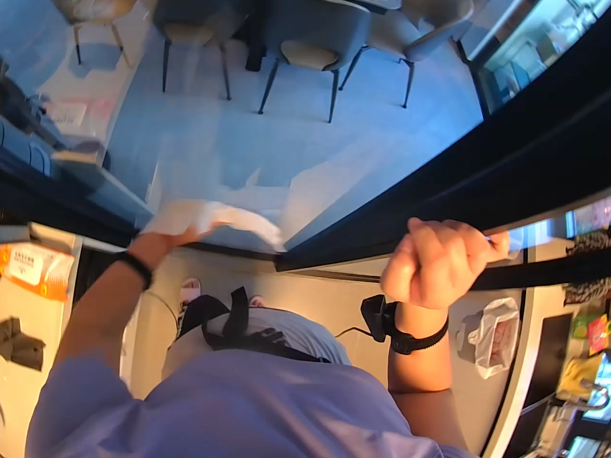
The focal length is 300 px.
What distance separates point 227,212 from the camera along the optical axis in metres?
0.458

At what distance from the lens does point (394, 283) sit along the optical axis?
9.00 inches

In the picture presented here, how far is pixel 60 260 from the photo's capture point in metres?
0.478

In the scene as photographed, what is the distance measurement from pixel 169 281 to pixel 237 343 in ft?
3.093

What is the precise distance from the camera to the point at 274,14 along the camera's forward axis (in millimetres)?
924

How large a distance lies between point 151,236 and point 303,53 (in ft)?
3.367

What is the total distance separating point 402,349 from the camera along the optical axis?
1.061ft

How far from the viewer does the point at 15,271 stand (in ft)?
1.416

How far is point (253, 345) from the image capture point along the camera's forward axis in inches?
14.85

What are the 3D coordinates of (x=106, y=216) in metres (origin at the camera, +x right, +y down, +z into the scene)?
(-0.672, -0.031, 0.842)

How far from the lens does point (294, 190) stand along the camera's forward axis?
1377 millimetres

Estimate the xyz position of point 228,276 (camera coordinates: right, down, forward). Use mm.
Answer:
(-340, 217, 1289)

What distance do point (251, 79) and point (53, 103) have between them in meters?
1.156

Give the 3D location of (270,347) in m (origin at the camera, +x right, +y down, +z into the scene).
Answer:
(-0.041, 0.162, 0.381)

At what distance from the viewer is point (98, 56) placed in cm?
126.7

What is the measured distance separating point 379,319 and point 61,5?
1.940 metres

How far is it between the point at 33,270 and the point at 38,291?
0.051 m
